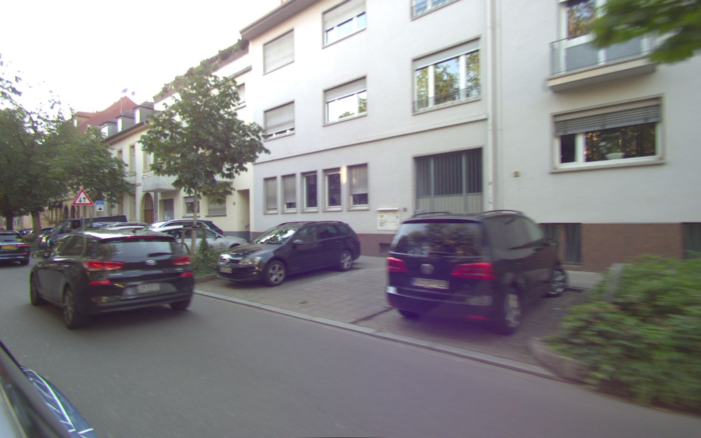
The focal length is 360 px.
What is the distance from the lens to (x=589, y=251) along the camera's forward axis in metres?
8.97

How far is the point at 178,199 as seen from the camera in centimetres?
2388

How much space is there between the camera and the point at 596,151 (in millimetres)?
13267

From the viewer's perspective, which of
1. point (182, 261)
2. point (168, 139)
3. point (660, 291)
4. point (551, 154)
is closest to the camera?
point (660, 291)

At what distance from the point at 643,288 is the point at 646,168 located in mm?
5676

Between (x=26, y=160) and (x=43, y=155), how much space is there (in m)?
2.69

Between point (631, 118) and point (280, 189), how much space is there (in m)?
12.9

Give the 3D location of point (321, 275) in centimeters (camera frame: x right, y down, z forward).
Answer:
(-65, 154, 1013)

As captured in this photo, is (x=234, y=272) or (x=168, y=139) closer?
(x=234, y=272)

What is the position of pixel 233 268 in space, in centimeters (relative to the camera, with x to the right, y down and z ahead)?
(-254, 112, 828)

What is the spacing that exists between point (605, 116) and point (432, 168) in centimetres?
573

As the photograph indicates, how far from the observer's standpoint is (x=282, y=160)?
662 inches

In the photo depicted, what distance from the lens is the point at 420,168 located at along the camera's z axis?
12681mm

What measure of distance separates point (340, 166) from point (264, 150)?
427cm

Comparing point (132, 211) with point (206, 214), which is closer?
point (206, 214)

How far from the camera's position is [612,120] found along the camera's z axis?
879 cm

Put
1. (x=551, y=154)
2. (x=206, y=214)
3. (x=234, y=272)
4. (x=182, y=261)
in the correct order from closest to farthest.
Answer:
(x=182, y=261), (x=234, y=272), (x=551, y=154), (x=206, y=214)

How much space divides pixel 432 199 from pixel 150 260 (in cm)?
895

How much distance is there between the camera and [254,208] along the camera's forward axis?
18329 millimetres

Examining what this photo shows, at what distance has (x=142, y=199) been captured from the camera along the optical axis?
91.7 feet

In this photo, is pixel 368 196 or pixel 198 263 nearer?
pixel 198 263

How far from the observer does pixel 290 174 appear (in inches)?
652

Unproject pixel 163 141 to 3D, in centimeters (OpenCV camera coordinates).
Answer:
(-566, -231, 1134)
